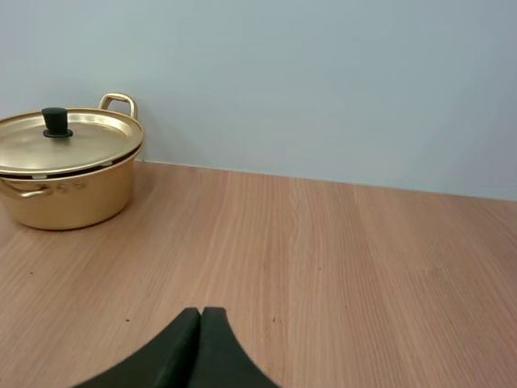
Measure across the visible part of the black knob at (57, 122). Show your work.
Actual span ~ 2.8 cm
Edge pixels: (56, 107), (58, 137)
Span in the image = sqrt((58 - 56)**2 + (137 - 107)**2) = 30 px
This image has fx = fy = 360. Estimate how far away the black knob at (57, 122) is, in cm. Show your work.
Depth = focal length * actual span / span in the image = 360 * 2.8 / 30 = 33.6 cm
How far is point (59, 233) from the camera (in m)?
0.352
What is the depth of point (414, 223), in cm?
41.3
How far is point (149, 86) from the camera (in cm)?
43.9
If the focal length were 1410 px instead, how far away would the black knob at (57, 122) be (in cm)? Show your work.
Depth = focal length * actual span / span in the image = 1410 * 2.8 / 30 = 131.6 cm
